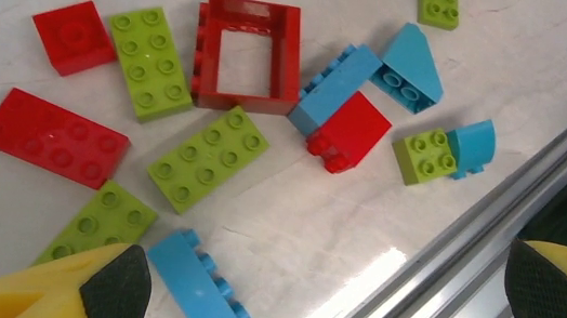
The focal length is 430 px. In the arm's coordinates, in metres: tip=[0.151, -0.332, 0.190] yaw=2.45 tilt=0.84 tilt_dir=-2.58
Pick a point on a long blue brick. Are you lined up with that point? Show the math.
Long blue brick: at (200, 293)
Where the gripper would land if lowered vertically: (228, 258)
Offset right in the image ≈ -0.016 m
Offset up in the image ≈ -0.016 m
Image right, in the arm's axes = (cos(yaw), sin(yaw)) = (cos(2.45), sin(2.45)) = (-0.770, 0.638)
Image up, in the arm's axes = (-sin(yaw), cos(yaw)) = (-0.638, -0.770)
Move = offset right × image right + offset up × image up = -0.016 × (-0.770, 0.638) + (-0.016) × (-0.638, -0.770) = (0.023, 0.002) m
Goal = tip + move = (0.151, -0.332) + (0.023, 0.002) = (0.174, -0.330) m
Length of the move = √(0.023² + 0.002²) = 0.023 m
Lined up (within 0.02 m)? 0.023 ≥ 0.02, so no
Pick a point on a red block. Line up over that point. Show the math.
Red block: at (348, 130)
Where the gripper would land if lowered vertically: (228, 258)
Offset right in the image ≈ 0.064 m
Offset up in the image ≈ 0.072 m
Image right, in the arm's axes = (cos(yaw), sin(yaw)) = (cos(2.45), sin(2.45)) = (-0.770, 0.638)
Image up, in the arm's axes = (-sin(yaw), cos(yaw)) = (-0.638, -0.770)
Move = offset right × image right + offset up × image up = 0.064 × (-0.770, 0.638) + 0.072 × (-0.638, -0.770) = (-0.095, -0.015) m
Goal = tip + move = (0.151, -0.332) + (-0.095, -0.015) = (0.056, -0.347) m
Length of the move = √((-0.095)² + (-0.015)²) = 0.096 m
Lined up to begin with (within 0.02 m)? 0.096 ≥ 0.02, so no
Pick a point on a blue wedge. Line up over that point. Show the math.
Blue wedge: at (409, 65)
Where the gripper would land if lowered vertically: (228, 258)
Offset right in the image ≈ 0.107 m
Offset up in the image ≈ 0.120 m
Image right, in the arm's axes = (cos(yaw), sin(yaw)) = (cos(2.45), sin(2.45)) = (-0.770, 0.638)
Image up, in the arm's axes = (-sin(yaw), cos(yaw)) = (-0.638, -0.770)
Move = offset right × image right + offset up × image up = 0.107 × (-0.770, 0.638) + 0.120 × (-0.638, -0.770) = (-0.159, -0.024) m
Goal = tip + move = (0.151, -0.332) + (-0.159, -0.024) = (-0.008, -0.356) m
Length of the move = √((-0.159)² + (-0.024)²) = 0.161 m
Lined up to begin with (within 0.02 m)? 0.161 ≥ 0.02, so no
